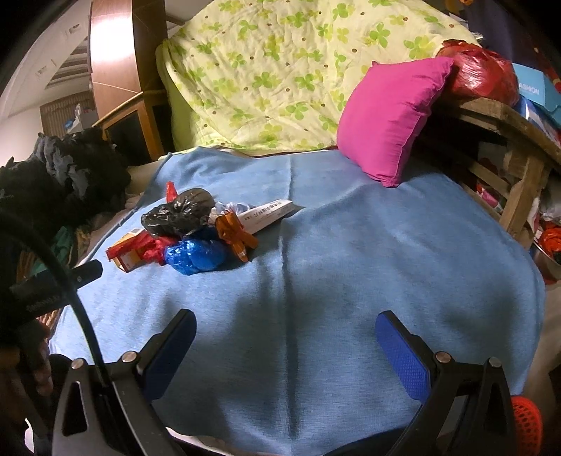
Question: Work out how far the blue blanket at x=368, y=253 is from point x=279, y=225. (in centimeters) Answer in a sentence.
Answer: Taking depth into account, the blue blanket at x=368, y=253 and point x=279, y=225 are 14.7cm apart.

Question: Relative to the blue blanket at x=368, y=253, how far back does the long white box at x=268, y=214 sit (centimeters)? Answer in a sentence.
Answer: Taking the blue blanket at x=368, y=253 as the reference, the long white box at x=268, y=214 is farther away by 6.6cm.

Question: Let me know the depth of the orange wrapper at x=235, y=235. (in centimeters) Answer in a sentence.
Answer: The camera's distance to the orange wrapper at x=235, y=235 comes out to 28.3cm.

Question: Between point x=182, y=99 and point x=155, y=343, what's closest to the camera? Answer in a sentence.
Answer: Between point x=182, y=99 and point x=155, y=343, the one closer to the camera is point x=155, y=343.

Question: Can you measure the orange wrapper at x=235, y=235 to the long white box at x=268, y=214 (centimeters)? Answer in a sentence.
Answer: The Euclidean distance from the orange wrapper at x=235, y=235 to the long white box at x=268, y=214 measures 8.3cm.

